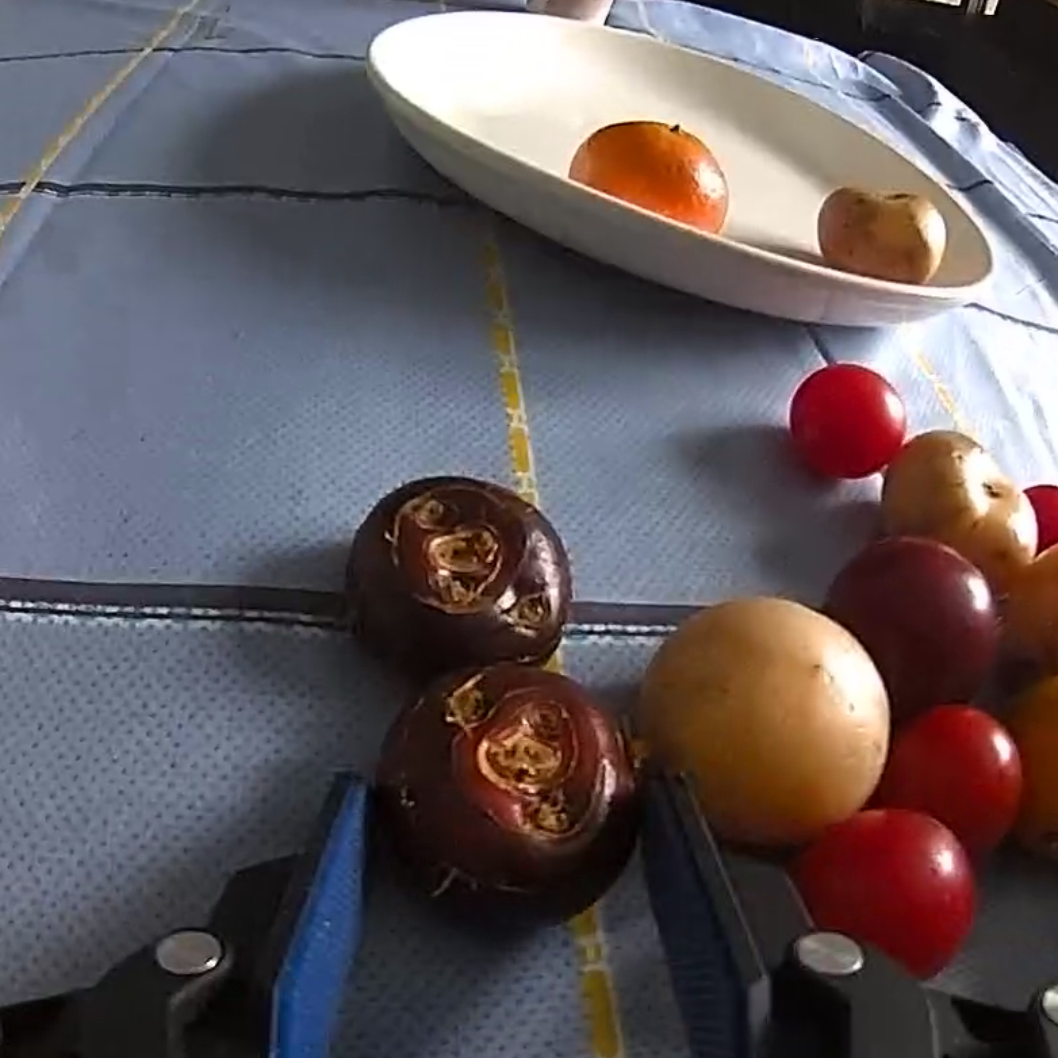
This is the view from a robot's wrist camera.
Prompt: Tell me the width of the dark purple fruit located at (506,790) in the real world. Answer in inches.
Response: 1.5

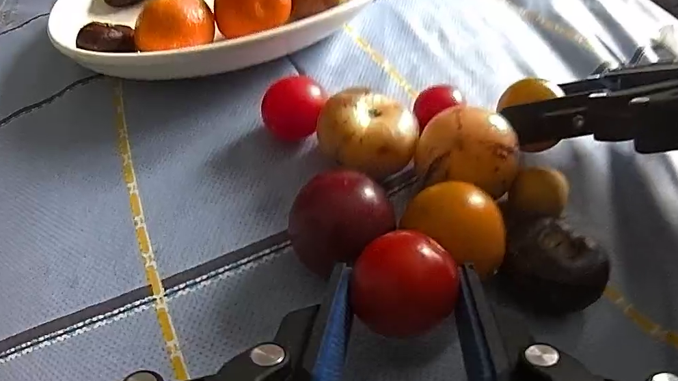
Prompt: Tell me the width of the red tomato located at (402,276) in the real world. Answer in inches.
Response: 1.1

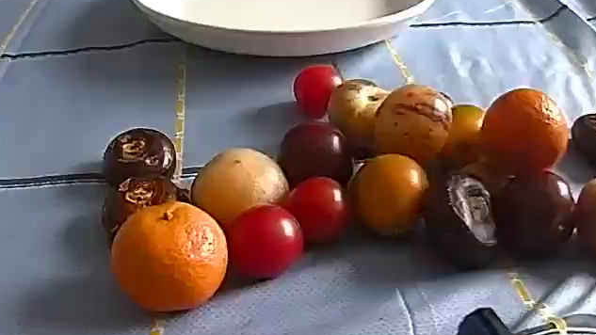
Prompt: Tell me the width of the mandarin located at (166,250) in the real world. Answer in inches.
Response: 1.8

